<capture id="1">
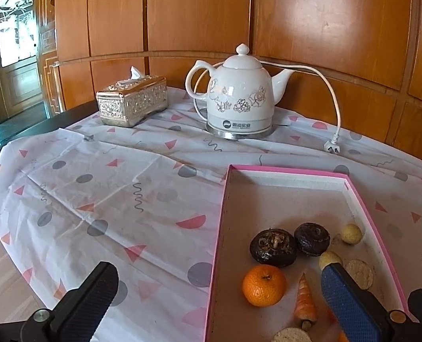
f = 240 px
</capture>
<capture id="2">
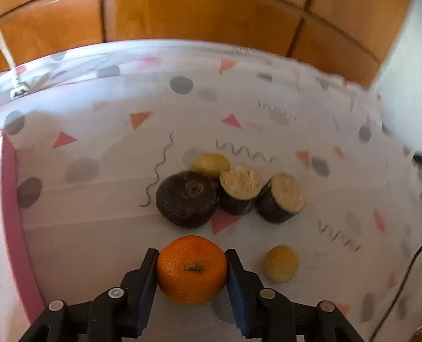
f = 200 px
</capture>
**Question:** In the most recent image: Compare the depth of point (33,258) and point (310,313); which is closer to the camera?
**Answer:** Point (310,313)

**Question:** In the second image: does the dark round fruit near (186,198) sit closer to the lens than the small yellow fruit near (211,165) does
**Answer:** Yes

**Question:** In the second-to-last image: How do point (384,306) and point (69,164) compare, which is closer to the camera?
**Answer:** Point (384,306)

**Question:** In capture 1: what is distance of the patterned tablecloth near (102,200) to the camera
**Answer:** Roughly 32.9 cm

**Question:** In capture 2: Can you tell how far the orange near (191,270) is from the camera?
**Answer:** Roughly 8.7 cm

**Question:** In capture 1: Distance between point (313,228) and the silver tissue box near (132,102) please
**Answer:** Roughly 49.3 cm

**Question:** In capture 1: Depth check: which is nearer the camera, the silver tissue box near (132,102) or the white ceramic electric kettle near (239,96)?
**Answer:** The white ceramic electric kettle

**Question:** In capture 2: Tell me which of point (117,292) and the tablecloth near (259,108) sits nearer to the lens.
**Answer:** Point (117,292)

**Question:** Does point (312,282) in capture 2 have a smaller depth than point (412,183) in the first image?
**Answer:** Yes

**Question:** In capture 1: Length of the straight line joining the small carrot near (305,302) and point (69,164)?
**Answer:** Roughly 46.3 cm

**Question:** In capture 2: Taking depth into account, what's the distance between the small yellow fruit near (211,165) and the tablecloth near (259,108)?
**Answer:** Roughly 15.2 cm

